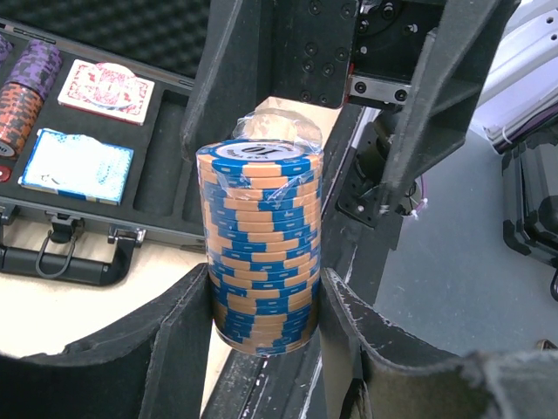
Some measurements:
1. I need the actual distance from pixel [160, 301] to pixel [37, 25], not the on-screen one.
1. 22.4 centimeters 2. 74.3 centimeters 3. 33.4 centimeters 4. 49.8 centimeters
4.
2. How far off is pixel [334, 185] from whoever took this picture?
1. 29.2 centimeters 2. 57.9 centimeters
2.
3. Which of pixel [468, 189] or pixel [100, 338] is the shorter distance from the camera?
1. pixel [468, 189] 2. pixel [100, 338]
2.
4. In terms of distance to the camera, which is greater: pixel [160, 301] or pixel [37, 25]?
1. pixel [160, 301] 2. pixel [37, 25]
2.
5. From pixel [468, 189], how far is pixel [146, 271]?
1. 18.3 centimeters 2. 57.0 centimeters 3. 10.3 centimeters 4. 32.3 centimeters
2.
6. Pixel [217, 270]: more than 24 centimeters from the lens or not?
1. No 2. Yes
1.
